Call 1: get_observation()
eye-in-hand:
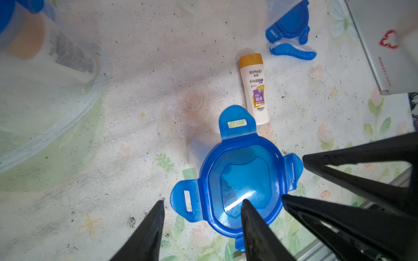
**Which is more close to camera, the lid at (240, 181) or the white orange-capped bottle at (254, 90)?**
The lid.

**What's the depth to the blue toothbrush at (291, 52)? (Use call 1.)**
Approximately 29.1 centimeters.

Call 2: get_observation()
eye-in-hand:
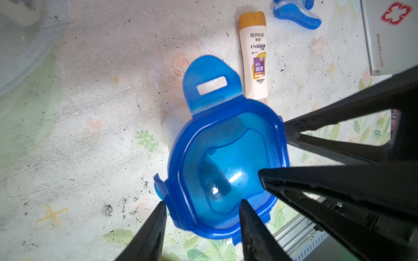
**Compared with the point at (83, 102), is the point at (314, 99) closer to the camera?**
No.

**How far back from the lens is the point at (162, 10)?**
Approximately 19.2 centimeters.

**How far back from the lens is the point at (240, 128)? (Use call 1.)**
Approximately 12.4 centimeters.

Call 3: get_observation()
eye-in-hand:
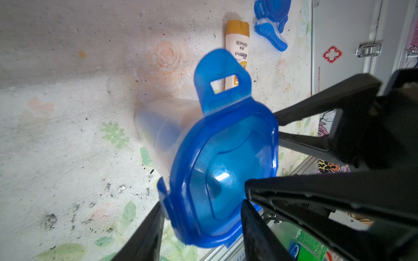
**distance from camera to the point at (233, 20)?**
Approximately 22.2 centimeters.

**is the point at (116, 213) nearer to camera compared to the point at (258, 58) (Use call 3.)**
Yes.

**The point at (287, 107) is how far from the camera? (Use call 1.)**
Approximately 30.8 centimeters.

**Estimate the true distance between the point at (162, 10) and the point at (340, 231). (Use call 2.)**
Approximately 25.6 centimeters.

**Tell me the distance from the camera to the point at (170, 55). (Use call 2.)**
Approximately 20.3 centimeters.

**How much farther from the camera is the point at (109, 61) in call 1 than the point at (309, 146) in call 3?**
10.3 centimeters.

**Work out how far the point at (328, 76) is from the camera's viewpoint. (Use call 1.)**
Approximately 33.2 centimeters.

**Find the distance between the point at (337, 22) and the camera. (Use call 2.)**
Approximately 30.5 centimeters.

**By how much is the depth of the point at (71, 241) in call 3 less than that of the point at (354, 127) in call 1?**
18.8 centimeters.

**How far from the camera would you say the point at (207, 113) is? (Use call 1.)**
Approximately 26.7 centimeters.

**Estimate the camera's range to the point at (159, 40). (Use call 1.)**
Approximately 24.3 centimeters.

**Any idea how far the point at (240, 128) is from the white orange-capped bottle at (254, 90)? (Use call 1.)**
Approximately 16.1 centimeters.

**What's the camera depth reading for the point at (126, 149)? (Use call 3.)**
Approximately 18.6 centimeters.

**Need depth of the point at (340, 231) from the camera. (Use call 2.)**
Approximately 7.1 centimeters.

